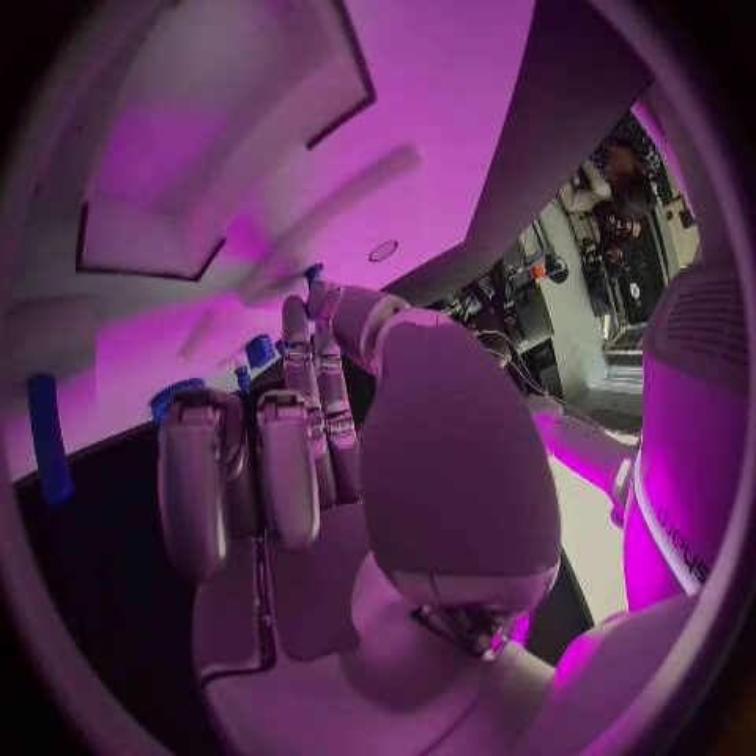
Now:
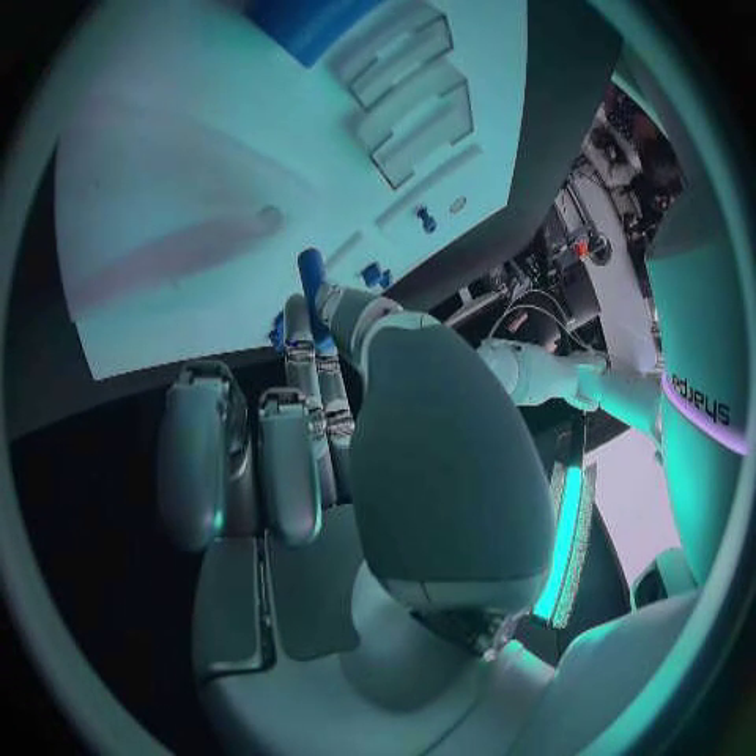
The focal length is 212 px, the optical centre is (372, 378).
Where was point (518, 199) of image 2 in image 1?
[480, 232]
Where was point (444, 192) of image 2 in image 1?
[355, 237]
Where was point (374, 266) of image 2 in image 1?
[260, 342]
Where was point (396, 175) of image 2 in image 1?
[190, 260]
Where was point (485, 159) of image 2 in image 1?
[435, 178]
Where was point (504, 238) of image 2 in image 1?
[459, 270]
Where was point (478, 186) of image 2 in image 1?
[420, 220]
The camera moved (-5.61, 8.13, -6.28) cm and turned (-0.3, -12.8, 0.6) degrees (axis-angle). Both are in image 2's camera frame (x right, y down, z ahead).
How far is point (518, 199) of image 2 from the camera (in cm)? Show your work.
Match in image 1: (480, 232)
Lens distortion: too large to triangulate
Depth ≈ 23.8 cm
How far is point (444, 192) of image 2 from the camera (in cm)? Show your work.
Match in image 1: (355, 237)
Lens distortion: too large to triangulate
Depth ≈ 16.9 cm
